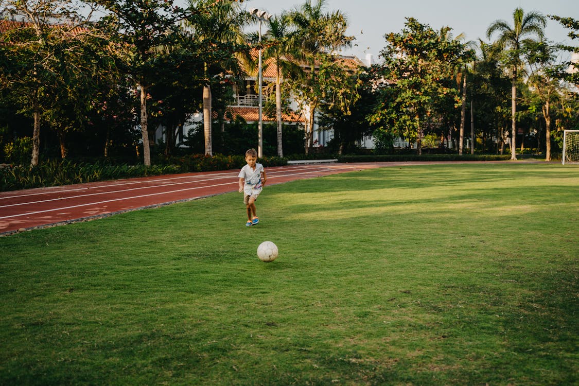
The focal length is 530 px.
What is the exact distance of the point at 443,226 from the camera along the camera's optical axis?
9375 millimetres

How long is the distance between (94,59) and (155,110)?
36.3 ft

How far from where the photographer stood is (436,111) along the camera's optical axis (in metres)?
49.9

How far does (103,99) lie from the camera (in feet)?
82.5

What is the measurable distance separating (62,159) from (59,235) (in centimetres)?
1753

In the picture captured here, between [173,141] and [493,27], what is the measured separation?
27741 mm

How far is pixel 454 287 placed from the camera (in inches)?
213

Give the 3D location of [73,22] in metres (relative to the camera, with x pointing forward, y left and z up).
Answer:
(20.88, 8.49, 6.70)

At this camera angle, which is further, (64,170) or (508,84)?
(508,84)

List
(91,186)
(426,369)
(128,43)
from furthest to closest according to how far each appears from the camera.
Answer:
(128,43) → (91,186) → (426,369)

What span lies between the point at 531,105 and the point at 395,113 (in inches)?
481

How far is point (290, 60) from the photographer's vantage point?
3666 centimetres

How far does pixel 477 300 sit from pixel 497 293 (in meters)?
0.37

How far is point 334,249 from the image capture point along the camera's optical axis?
7.38 m

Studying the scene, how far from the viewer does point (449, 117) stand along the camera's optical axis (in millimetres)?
50312

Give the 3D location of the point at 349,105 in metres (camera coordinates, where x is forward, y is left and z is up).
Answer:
(43.06, -4.88, 7.11)

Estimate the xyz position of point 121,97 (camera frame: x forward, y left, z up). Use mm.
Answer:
(26984, 8517, 4846)

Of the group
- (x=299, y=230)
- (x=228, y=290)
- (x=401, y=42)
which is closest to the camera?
(x=228, y=290)

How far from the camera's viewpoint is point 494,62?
49094 millimetres

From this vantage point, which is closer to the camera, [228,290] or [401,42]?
[228,290]

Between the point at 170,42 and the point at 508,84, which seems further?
the point at 508,84

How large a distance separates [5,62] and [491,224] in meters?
14.0

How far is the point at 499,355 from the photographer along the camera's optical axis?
145 inches
